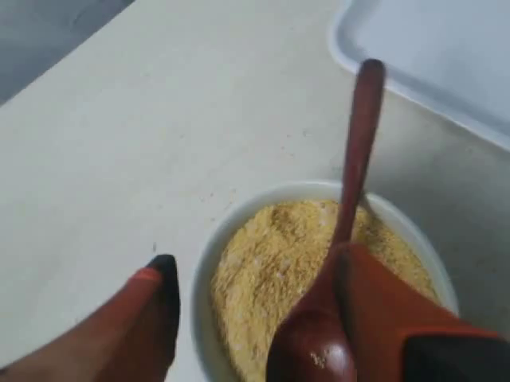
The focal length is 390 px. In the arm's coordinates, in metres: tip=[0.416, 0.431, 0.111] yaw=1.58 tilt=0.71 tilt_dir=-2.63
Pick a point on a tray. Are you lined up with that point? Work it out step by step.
Tray: at (445, 56)
Going straight down, the gripper lands at: (316, 281)
Gap right in the picture ≈ 0.073 m
Gap up in the picture ≈ 0.134 m
Picture right, in the arm's axes = (cos(yaw), sin(yaw)) = (cos(1.58), sin(1.58)) = (-0.009, 1.000)
Picture up, in the arm's axes = (-sin(yaw), cos(yaw)) = (-1.000, -0.009)
Move = gap right * picture right + gap up * picture up = 0.073 * (-0.009, 1.000) + 0.134 * (-1.000, -0.009) = (-0.135, 0.072) m
Target = tip + move = (0.416, 0.431) + (-0.135, 0.072) = (0.281, 0.503) m
Distance to move = sqrt((-0.135)^2 + 0.072^2) = 0.153 m
Lined up (within 0.02 m)? 0.153 >= 0.02, so no
